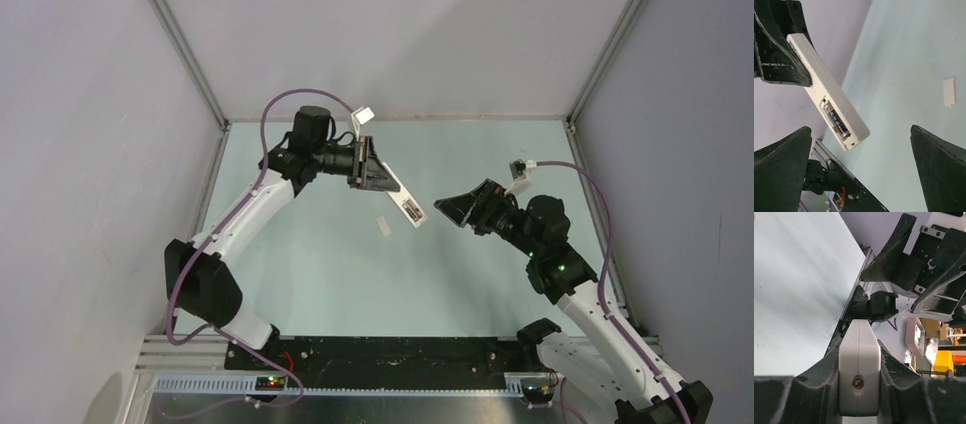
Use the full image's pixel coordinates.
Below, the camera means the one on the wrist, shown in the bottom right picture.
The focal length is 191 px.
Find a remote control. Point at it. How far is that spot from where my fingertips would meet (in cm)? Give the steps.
Where the fingertips would meet: pixel (861, 342), depth ≈ 14.9 cm
Remote control: pixel (859, 362), depth ≈ 8.5 cm
Forward = object depth - fingertip depth = 8.5 - 14.9 = -6.4 cm
Right of the fingertips ≈ 0.0 cm
Down from the fingertips ≈ 0.1 cm
Distance = √(forward² + right² + down²) = √((-6.4)² + 0.0² + 0.1²) = 6.4 cm
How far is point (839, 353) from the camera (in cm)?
8.7
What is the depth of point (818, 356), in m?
0.495
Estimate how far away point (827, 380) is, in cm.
7.1
